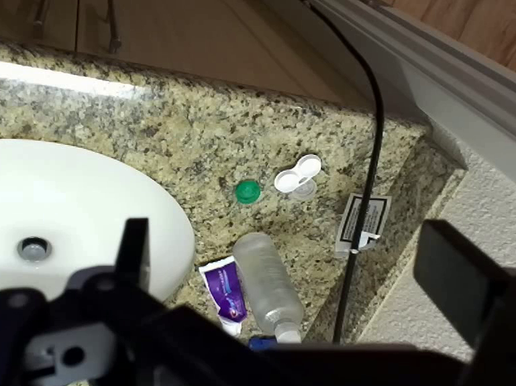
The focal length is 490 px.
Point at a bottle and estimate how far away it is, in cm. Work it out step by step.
Position in the image: (267, 287)
Endpoints: (247, 299), (290, 280)
Span in pixels = sqrt((290 - 247)^2 + (299 - 280)^2) = 47 px
True span: about 5.5 cm
Distance = focal length * true span / span in pixels = 490 * 5.5 / 47 = 57.3 cm
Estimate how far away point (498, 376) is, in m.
0.078
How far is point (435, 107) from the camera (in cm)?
56.2
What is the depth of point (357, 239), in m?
0.566
